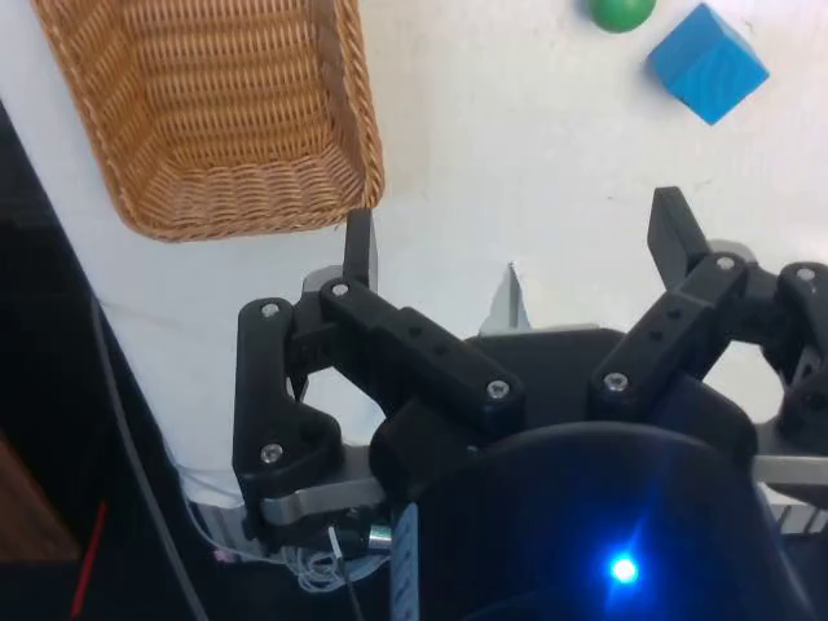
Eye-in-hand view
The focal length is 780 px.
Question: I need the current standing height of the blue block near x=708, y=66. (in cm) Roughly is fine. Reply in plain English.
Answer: As it sits, the blue block near x=708, y=66 is 5cm tall.

